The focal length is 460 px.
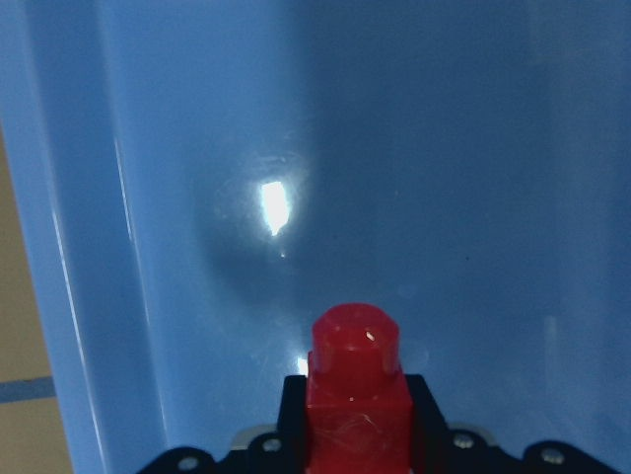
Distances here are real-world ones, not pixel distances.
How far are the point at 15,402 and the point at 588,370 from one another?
0.246 m

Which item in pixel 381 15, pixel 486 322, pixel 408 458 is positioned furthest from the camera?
pixel 486 322

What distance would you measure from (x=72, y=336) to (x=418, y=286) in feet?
0.433

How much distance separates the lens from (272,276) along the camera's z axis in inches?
7.25

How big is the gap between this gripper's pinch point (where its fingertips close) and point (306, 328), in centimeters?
4.0

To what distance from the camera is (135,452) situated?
0.189m

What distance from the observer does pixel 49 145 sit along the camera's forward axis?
0.153 m

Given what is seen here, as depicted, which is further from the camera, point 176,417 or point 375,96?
point 176,417

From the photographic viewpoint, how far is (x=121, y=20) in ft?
0.533

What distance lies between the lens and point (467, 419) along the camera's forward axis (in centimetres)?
19.9

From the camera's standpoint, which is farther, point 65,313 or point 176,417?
point 176,417

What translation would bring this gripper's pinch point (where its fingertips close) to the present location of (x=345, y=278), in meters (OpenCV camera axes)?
(-0.001, -0.041, 0.024)

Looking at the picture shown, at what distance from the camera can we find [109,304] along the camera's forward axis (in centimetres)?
17.5

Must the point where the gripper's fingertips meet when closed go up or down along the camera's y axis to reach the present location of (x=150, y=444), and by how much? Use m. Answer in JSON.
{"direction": "down", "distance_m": 0.030}

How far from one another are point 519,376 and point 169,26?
0.641 ft

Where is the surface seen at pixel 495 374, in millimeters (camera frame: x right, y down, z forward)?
(75, 58, 194)

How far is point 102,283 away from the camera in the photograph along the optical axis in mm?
172

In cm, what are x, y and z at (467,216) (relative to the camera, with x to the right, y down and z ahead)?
(5.9, -0.9, 17.9)

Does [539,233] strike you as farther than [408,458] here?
Yes

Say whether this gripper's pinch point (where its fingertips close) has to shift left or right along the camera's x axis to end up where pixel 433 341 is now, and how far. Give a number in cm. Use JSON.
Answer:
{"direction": "right", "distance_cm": 3.6}

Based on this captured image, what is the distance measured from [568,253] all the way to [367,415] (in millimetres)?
113

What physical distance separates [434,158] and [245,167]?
72 millimetres

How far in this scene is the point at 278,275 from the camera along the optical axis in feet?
0.604

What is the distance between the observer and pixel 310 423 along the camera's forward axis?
12.4cm

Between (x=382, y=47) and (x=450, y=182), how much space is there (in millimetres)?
56

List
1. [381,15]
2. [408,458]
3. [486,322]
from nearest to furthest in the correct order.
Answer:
1. [408,458]
2. [381,15]
3. [486,322]

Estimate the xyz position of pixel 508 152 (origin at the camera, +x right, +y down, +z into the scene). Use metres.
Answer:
(0.072, -0.033, 0.173)
